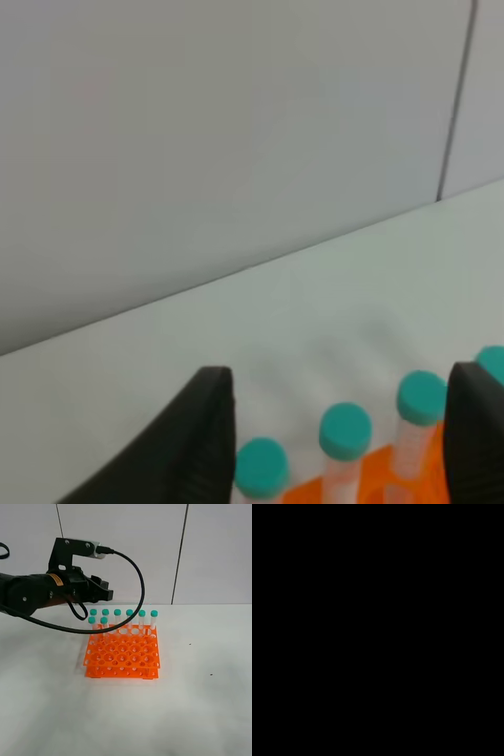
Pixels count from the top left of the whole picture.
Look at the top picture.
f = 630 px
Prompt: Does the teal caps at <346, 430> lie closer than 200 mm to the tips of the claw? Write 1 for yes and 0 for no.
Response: 1

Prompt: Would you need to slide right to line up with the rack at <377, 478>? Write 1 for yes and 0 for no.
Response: 1

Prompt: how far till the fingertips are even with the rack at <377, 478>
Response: 13.3 cm.

